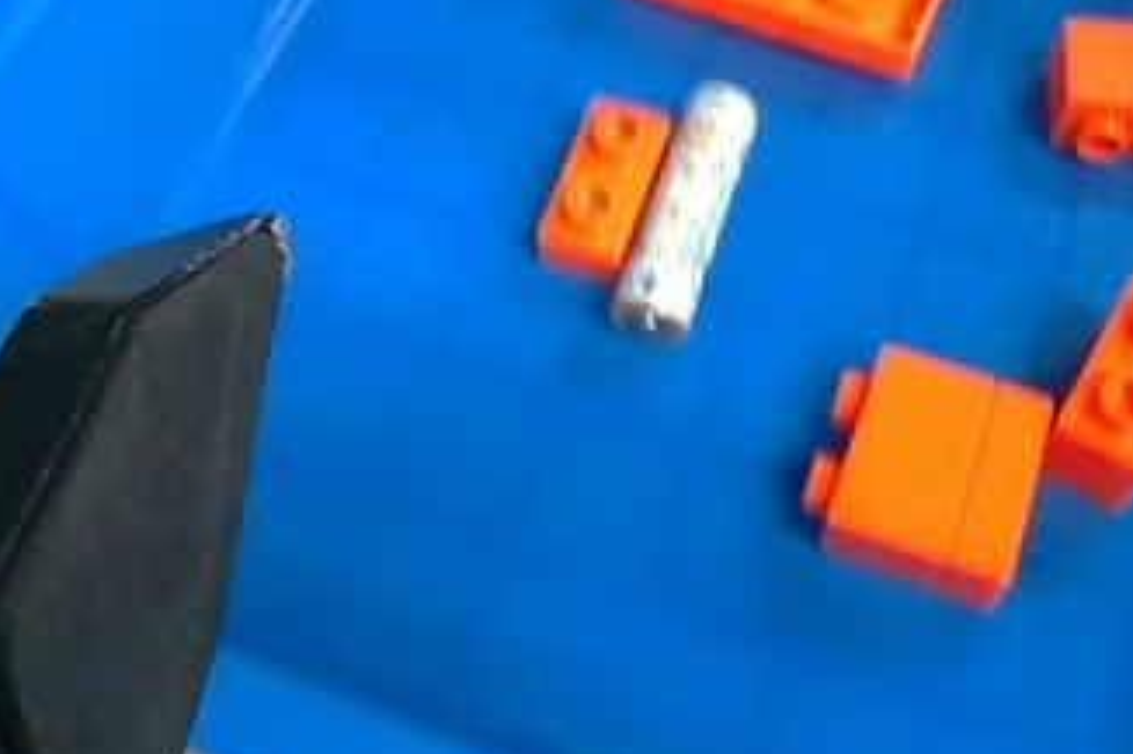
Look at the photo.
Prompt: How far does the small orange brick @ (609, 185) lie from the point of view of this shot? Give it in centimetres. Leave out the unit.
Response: 22.5

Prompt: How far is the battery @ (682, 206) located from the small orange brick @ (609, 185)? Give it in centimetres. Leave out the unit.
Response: 1.2

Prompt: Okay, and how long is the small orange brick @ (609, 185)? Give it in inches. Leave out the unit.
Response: 1.2

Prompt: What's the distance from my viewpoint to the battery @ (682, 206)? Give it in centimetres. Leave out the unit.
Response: 22.3

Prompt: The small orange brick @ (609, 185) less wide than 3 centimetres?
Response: Yes

